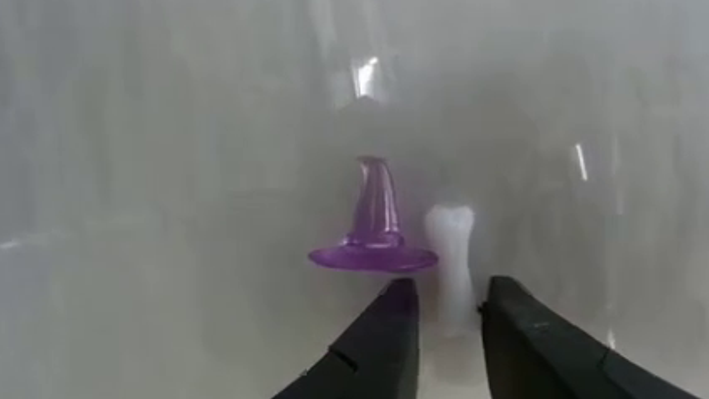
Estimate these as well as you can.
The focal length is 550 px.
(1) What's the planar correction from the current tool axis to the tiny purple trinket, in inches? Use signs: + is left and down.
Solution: 0.7, -0.6
